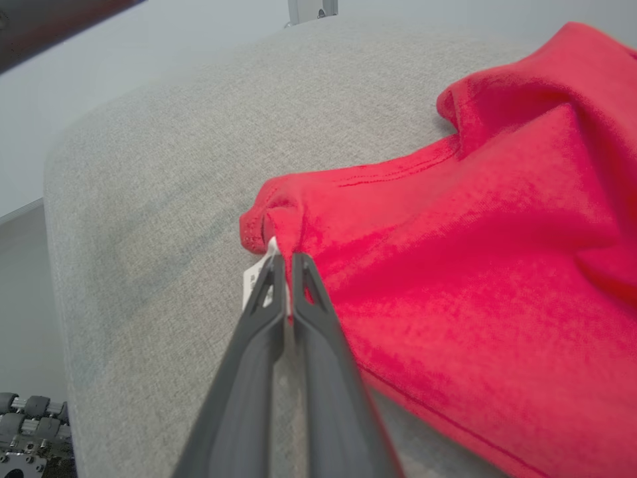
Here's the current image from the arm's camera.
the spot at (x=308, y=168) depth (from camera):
0.21 m
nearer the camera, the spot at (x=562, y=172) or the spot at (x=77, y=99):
the spot at (x=562, y=172)
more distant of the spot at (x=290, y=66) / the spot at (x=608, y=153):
the spot at (x=290, y=66)
